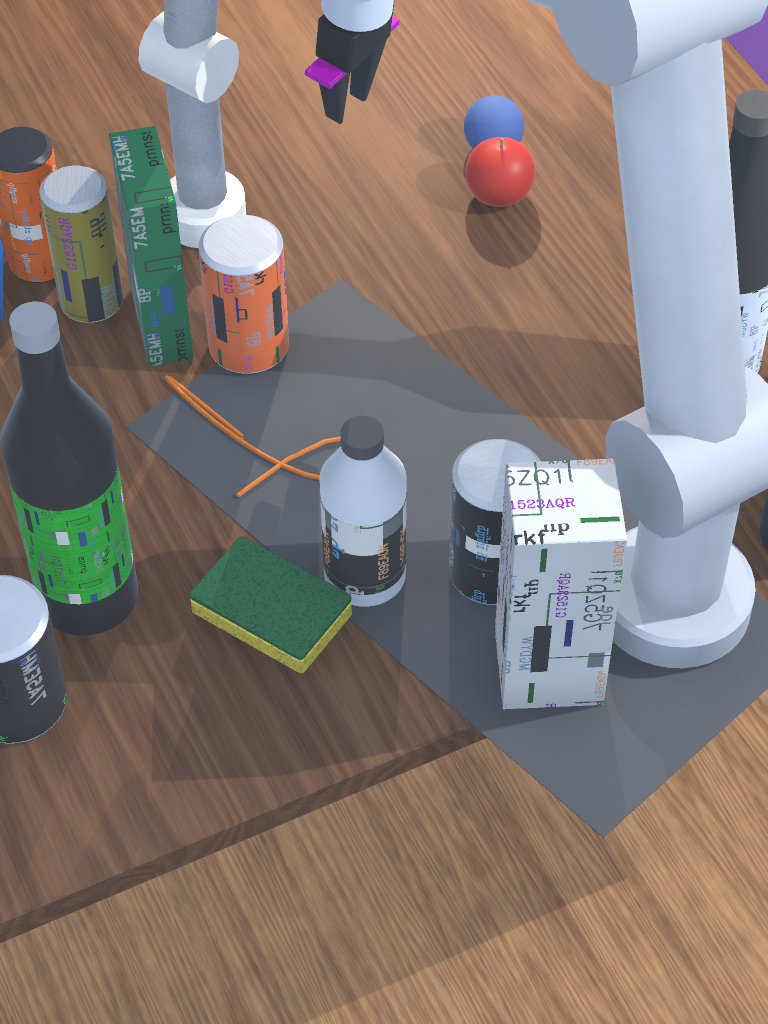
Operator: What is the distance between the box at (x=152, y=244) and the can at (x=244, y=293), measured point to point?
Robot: 0.08 m.
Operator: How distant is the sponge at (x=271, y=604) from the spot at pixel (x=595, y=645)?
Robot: 0.25 m.
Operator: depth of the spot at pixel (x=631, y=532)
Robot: 1.57 m.
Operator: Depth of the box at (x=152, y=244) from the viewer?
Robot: 1.61 m.
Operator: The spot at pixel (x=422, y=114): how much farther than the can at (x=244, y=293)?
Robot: 0.27 m.
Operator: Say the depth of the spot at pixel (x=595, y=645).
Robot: 1.45 m.
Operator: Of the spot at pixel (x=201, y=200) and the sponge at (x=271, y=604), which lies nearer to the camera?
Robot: The sponge at (x=271, y=604).
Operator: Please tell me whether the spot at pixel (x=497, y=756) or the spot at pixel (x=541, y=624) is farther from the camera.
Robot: The spot at pixel (x=497, y=756).
